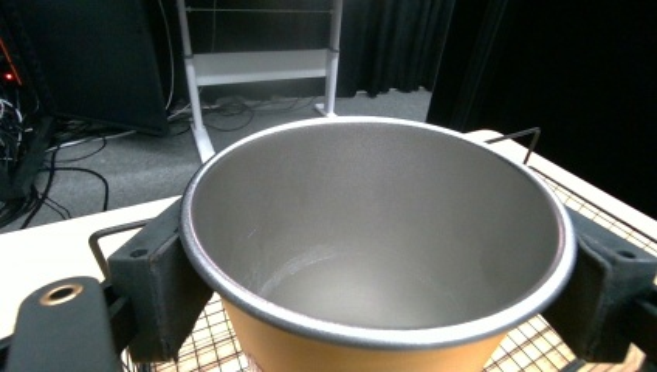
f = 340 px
camera depth of the spot at (109, 247): 0.3 metres
camera-to-spot at (135, 211) distance: 0.3 metres
depth of the spot at (299, 95): 2.2 metres
the spot at (183, 157) distance from lens: 1.5 metres
z offset the spot at (544, 34) from the orange cup located at (372, 256): 1.0 metres
more distant of the spot at (433, 20) / the spot at (92, 41): The spot at (433, 20)
straight-line distance the orange cup located at (372, 256) to the spot at (433, 20): 2.5 metres
